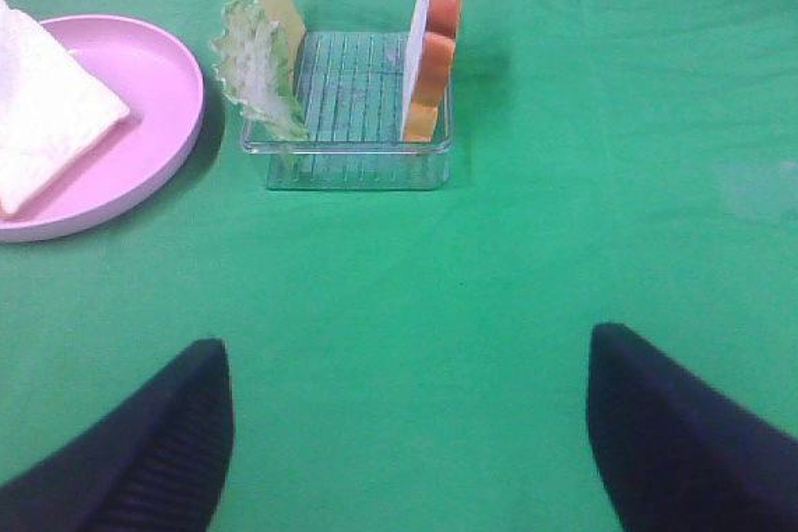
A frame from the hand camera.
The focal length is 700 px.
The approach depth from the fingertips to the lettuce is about 13 inches.
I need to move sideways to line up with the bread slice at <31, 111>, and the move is 10 inches to the left.
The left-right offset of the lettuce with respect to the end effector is 3 inches to the left.
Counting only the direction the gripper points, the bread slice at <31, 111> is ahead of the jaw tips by 15 inches.
